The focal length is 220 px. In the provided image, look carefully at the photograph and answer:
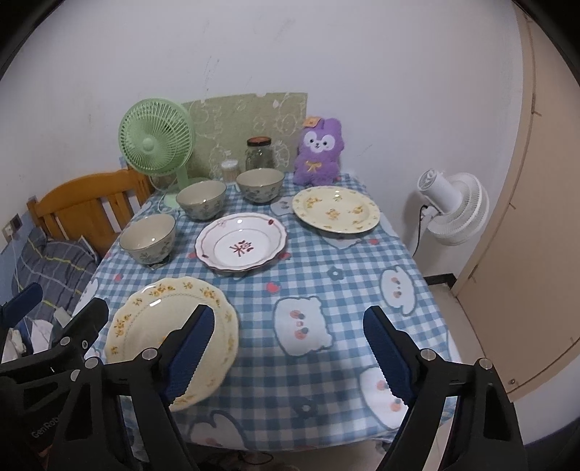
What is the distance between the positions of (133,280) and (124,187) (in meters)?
0.51

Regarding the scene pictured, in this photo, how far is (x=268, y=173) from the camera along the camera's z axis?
58.5 cm

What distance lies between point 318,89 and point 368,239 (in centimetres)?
47.8

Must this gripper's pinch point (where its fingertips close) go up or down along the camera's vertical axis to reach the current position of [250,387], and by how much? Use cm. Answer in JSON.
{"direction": "down", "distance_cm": 13.6}

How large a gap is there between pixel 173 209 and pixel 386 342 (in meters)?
0.62

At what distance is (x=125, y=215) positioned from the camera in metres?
0.73

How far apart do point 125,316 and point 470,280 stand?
1563mm

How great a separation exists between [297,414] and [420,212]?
0.73 meters

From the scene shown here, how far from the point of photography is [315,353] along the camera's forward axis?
10.86 inches

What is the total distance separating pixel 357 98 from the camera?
0.56 m

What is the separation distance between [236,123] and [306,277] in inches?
20.86

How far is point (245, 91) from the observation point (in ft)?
1.76

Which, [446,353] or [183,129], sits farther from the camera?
[183,129]

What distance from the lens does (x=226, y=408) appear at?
0.21 meters

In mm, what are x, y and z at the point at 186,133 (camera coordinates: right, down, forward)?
(-237, -270, 434)

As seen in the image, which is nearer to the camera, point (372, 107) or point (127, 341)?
point (127, 341)

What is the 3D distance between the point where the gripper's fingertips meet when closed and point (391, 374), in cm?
7.0

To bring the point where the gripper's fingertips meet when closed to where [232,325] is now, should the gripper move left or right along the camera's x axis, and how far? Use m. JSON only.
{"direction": "left", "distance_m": 0.074}

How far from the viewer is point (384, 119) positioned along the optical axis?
1.994 feet

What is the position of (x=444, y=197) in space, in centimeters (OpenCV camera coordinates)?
(51.6, -17.1, 59.1)

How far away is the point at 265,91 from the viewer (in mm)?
544

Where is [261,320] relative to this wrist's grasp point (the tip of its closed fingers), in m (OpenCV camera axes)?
(-0.041, 0.069, 0.186)

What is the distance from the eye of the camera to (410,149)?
67.8cm

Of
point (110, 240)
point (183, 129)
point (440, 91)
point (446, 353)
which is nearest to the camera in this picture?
point (446, 353)

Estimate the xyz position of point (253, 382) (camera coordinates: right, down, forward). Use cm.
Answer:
(-4.4, 16.8, 24.3)

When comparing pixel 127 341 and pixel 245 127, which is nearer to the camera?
pixel 127 341

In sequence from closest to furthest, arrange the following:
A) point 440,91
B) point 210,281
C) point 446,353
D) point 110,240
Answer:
point 446,353 < point 210,281 < point 440,91 < point 110,240
